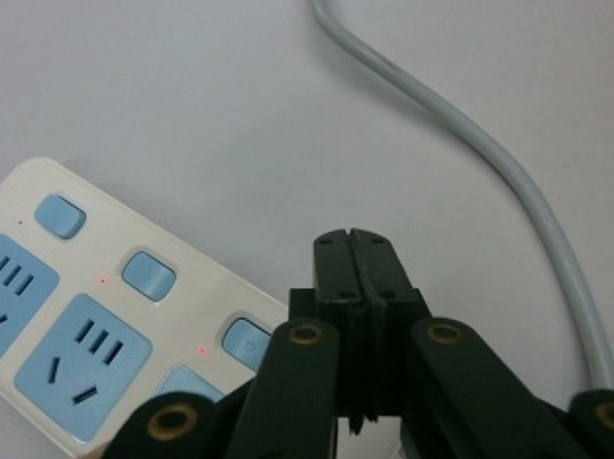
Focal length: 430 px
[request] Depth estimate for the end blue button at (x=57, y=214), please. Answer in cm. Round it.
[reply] The end blue button at (x=57, y=214) sits about 15 centimeters away.
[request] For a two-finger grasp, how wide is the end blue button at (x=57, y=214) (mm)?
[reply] Somewhere near 11 millimeters.
